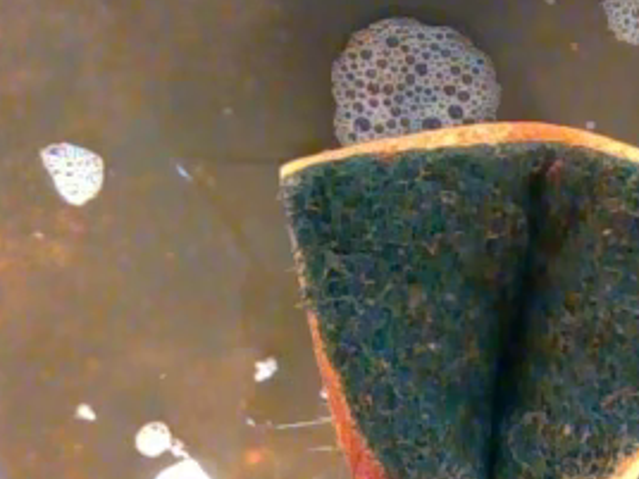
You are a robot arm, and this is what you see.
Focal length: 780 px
<question>Looking at this photo, what's the depth of the sponge at (520, 313)?</question>
<answer>I'd say 8.4 cm.</answer>
<question>From where this photo was taken, how far away is point (70, 453)?</question>
<answer>18.3 cm or so.</answer>
<question>Which is further into the scene, point (339, 203) or point (34, 165)?</question>
<answer>Point (34, 165), by depth.</answer>
<question>Next: point (239, 253) or point (427, 403), which is closer to the camera?</question>
<answer>Should be point (427, 403).</answer>
<question>Determine the distance from the sponge at (520, 313) to point (98, 218).</question>
<answer>approx 11.6 cm</answer>
<question>Looking at this photo, what's the depth of point (98, 218)?</question>
<answer>Roughly 17.8 cm.</answer>
<question>Find the distance between point (571, 13) and the camera.</question>
<answer>About 16.8 cm.</answer>
<question>Can you estimate how far point (339, 203) is from point (34, 165)?</question>
<answer>Somewhere around 11.1 cm.</answer>
